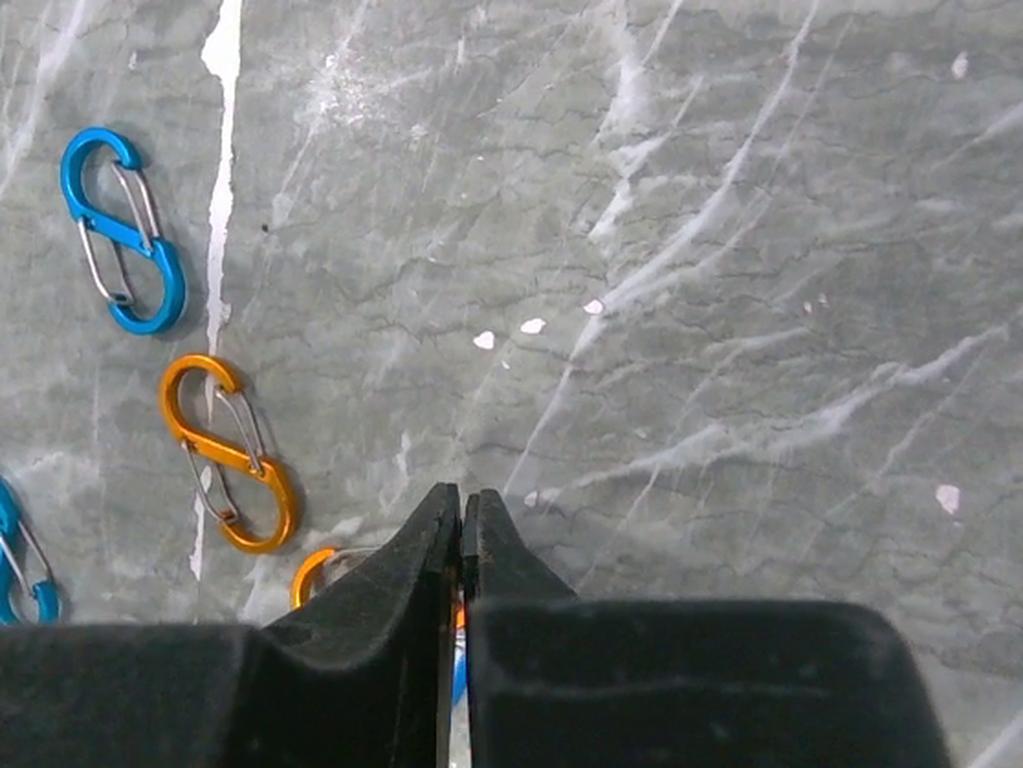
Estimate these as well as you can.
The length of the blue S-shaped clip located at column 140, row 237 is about 2 inches.
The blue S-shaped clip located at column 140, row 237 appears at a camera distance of 7 inches.
